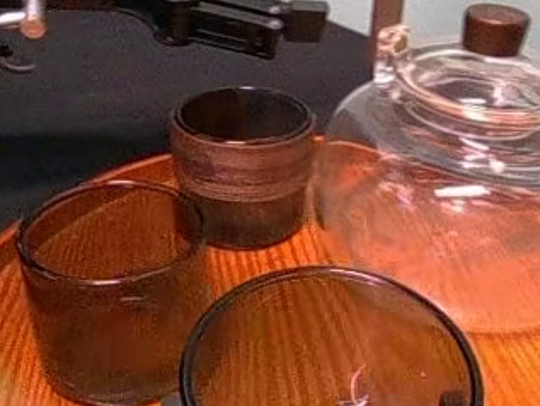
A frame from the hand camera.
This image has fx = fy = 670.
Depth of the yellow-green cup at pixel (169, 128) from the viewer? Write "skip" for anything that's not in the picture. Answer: skip
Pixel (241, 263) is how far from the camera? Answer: 0.32 m
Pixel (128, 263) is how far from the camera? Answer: 0.28 m
